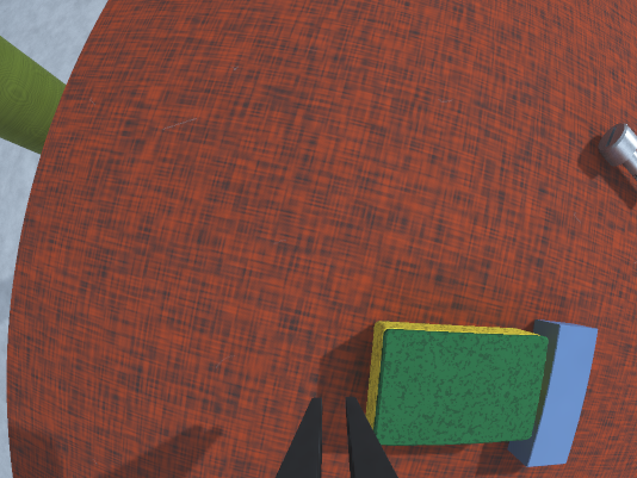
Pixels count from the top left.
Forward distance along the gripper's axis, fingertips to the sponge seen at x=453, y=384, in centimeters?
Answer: 4.1 cm.
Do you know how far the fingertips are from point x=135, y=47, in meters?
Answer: 0.254 m.
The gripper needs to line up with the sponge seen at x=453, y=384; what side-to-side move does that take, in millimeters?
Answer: 60 mm to the right.
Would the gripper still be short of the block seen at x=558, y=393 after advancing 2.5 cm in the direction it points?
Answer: Yep.
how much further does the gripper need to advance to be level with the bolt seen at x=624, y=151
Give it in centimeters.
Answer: 8.3 cm.
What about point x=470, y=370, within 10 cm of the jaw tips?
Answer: Yep.
